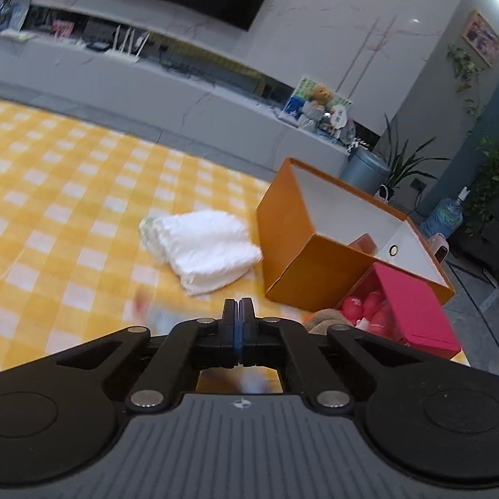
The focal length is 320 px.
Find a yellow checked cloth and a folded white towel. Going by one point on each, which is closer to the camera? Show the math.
Yellow checked cloth: at (7, 201), depth ≈ 30.9 cm
Folded white towel: at (203, 246), depth ≈ 37.7 cm
Compare the depths: 30.9 < 37.7
Closer: yellow checked cloth
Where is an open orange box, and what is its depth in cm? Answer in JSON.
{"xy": [329, 240], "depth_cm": 34.0}
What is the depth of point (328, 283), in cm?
37.7
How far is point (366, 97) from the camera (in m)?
1.862
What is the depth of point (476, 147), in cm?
204.7
